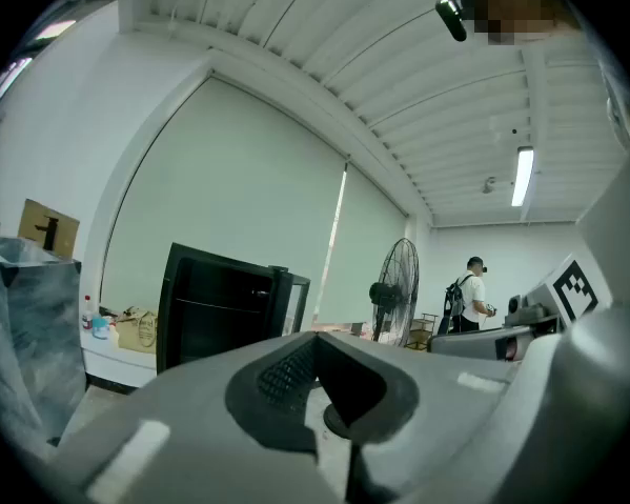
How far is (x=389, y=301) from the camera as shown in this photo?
969 millimetres

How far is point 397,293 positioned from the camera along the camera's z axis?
97.0 centimetres

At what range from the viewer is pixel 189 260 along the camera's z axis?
401 mm

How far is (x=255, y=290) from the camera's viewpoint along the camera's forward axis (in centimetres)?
56.8

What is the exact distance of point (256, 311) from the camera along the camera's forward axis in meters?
0.580

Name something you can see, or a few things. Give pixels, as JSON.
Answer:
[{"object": "fridge", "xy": [215, 311]}, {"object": "person", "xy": [469, 299]}]
